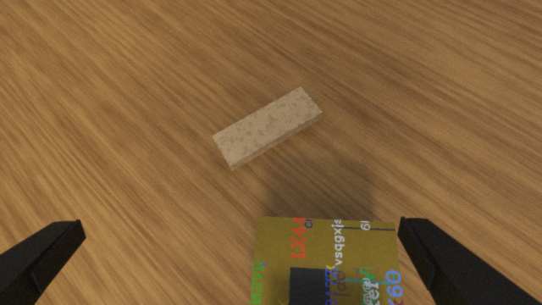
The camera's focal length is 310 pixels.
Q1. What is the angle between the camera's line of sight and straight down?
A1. Roughly 25 deg.

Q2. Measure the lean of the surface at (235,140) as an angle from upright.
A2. Roughly 90 deg.

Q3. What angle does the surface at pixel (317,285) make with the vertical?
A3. Roughly 90 deg.

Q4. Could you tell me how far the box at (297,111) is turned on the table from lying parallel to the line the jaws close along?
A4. Roughly 32 deg.

